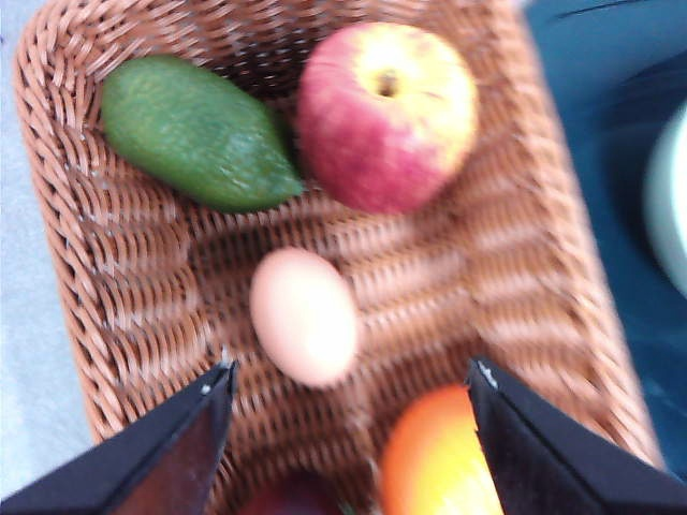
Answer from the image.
Query: width check, the egg near (x=304, y=313) vs 30 mm: is it wider
Answer yes or no.
Result: Yes.
Query: Set the gripper width for the green avocado near (x=177, y=120): how wide is it? Report lengths in mm. Roughly is fine.
Result: I'd say 46 mm.
Query: In the real world, how wide is the red apple near (x=388, y=96)? Report lengths in mm. Roughly is fine.
Result: I'd estimate 68 mm.
Query: Distance of the red apple near (x=388, y=96) from the lens? Report lengths in mm. Roughly is fine.
Result: 177 mm from the camera.
